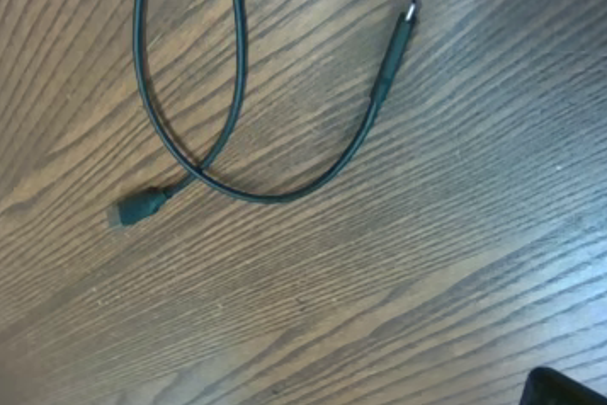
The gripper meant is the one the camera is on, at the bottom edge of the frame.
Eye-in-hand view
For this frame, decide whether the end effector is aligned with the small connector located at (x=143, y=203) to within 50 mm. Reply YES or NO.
NO.
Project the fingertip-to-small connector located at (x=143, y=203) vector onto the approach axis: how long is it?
209 mm.
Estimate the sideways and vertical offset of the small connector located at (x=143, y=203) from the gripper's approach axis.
Left by 64 mm, down by 64 mm.
